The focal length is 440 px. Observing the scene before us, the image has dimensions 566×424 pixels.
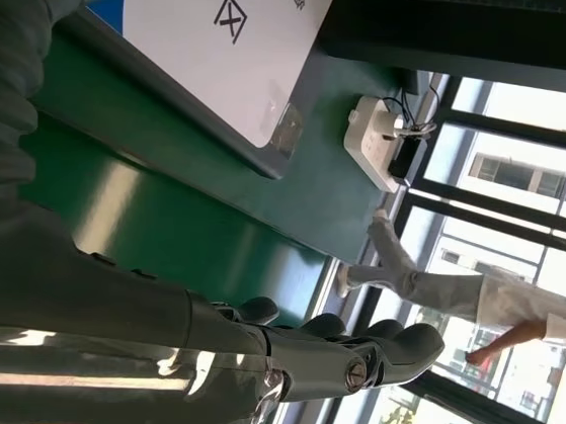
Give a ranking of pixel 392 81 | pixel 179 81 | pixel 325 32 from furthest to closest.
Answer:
pixel 392 81 → pixel 325 32 → pixel 179 81

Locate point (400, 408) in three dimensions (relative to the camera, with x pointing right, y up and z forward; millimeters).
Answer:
(749, -1251, 2699)

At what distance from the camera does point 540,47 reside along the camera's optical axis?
0.359 meters

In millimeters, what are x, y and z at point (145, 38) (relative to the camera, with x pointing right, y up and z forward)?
(-89, 114, 296)

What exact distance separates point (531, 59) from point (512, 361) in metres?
2.681

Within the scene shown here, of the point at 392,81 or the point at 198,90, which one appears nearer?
the point at 198,90

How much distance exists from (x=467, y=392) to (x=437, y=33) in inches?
105.70

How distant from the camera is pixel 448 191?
2959mm

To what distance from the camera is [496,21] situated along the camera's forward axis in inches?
15.27

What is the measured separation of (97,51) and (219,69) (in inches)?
3.84

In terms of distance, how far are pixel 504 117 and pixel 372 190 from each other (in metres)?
2.638

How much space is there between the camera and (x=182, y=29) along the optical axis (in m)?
0.317

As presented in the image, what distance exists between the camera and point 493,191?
111.94 inches

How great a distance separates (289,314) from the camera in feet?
2.561

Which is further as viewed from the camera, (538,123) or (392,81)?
(538,123)

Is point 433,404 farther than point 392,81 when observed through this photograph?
Yes

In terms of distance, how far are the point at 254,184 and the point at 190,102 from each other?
0.537ft

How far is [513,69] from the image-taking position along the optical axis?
1.225ft

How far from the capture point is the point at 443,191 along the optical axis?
297.6 centimetres

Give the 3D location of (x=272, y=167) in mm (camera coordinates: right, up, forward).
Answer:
(-9, 46, 461)

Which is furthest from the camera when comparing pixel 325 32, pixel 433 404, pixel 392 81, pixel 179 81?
pixel 433 404

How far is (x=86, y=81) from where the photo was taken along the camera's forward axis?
0.302m

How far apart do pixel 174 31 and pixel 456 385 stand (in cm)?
283.8
